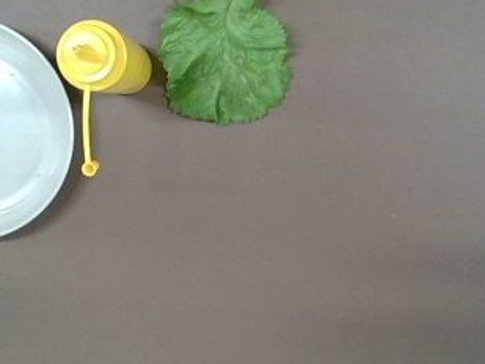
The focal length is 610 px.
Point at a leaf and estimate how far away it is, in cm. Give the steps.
Location: (223, 49)
Endpoints: (160, 44), (280, 22)
Span in the image = √((280 - 160)² + (44 - 22)²) = 122 px
Real span ≈ 10.5 cm
Distance from the camera = focal length · real span / span in the image = 610 · 10.5 / 122 = 52.5 cm
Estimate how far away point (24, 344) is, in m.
0.578
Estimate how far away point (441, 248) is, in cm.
56.7
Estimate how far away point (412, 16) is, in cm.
54.5
